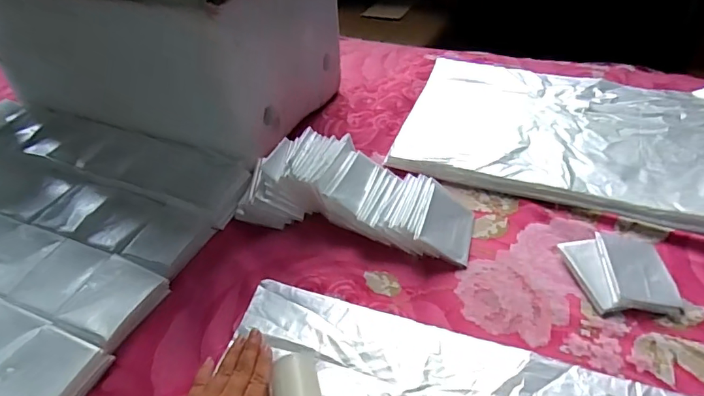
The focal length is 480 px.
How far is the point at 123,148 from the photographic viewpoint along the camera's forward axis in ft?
2.084

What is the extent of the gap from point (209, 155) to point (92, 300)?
0.728ft

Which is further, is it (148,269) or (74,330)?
(148,269)

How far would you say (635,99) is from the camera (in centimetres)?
71.5

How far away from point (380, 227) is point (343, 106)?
308 millimetres

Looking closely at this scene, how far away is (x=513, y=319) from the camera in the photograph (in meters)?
0.465

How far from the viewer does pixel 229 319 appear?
480 millimetres

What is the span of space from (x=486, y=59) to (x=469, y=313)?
0.562 meters

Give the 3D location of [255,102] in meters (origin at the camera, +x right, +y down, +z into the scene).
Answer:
(-0.120, -0.118, 0.598)

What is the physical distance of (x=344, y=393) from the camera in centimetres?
41.1

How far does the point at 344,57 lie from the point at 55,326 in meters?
0.654

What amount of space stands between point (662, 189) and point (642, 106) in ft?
0.591

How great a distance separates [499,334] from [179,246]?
349 millimetres

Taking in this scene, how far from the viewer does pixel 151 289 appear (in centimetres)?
49.7

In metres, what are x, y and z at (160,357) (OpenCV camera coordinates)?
(-0.179, 0.150, 0.450)

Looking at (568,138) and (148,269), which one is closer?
(148,269)

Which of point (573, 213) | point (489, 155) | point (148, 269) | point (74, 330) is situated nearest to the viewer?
point (74, 330)

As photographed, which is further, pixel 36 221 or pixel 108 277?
pixel 36 221

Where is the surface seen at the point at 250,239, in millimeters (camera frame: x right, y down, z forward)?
(-118, 48, 557)

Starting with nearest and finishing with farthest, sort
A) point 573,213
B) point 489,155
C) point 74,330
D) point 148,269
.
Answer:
point 74,330 → point 148,269 → point 573,213 → point 489,155

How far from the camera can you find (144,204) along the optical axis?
0.572m

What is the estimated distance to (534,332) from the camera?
453 mm

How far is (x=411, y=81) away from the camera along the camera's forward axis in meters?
0.818
